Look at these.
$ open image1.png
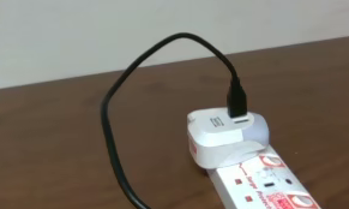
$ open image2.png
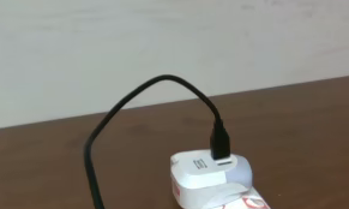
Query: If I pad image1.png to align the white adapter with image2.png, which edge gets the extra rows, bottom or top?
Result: top
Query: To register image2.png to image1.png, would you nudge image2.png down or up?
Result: up
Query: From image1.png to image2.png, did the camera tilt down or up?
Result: up
